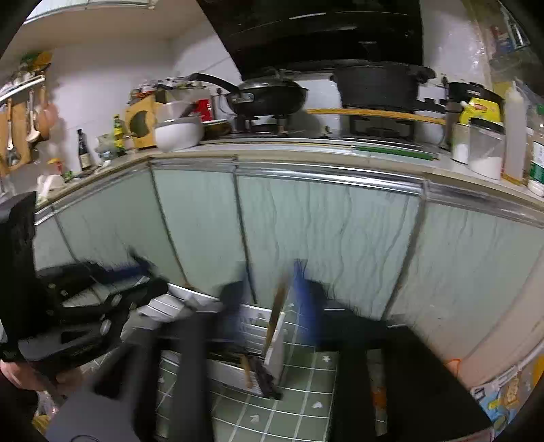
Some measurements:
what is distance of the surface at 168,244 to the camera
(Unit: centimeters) 90.1 centimeters
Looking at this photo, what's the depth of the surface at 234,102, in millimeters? 639 millimeters
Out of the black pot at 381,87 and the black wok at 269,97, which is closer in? the black pot
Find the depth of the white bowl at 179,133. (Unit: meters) 0.616 meters
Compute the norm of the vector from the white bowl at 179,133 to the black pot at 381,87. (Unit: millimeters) 648 millimeters
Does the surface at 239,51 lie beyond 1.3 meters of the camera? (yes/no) no
